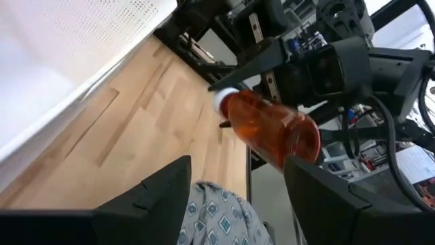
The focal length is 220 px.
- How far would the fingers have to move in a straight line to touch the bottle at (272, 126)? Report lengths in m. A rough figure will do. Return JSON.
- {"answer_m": 0.03}
